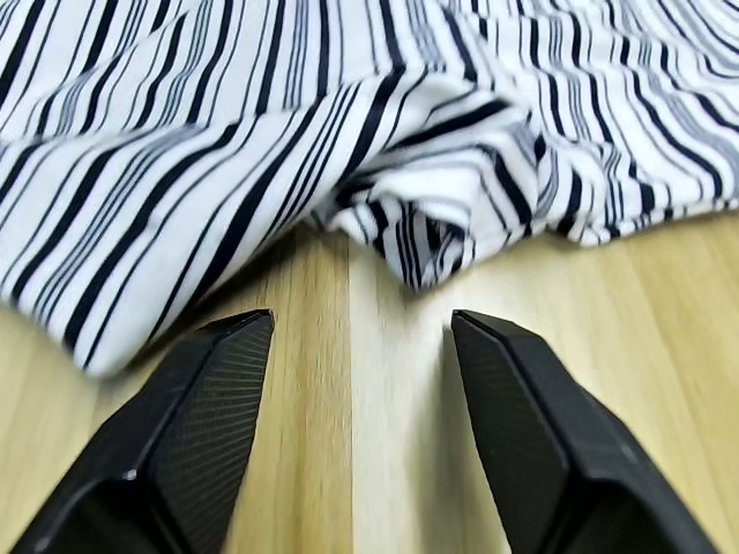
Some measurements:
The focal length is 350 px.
Query: Camera distance of pixel <346, 389>?
Result: approximately 10.4 cm
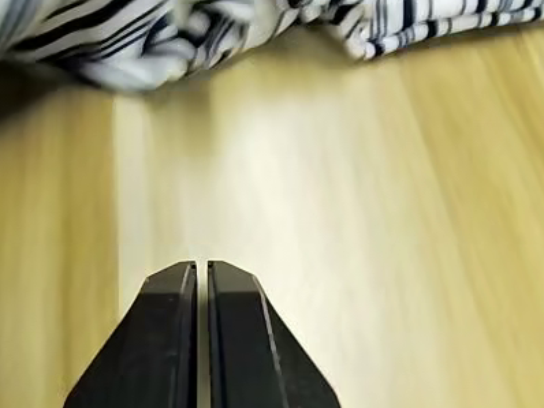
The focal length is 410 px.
Query: Camera distance of pixel <115, 359>?
Result: approximately 6.0 cm
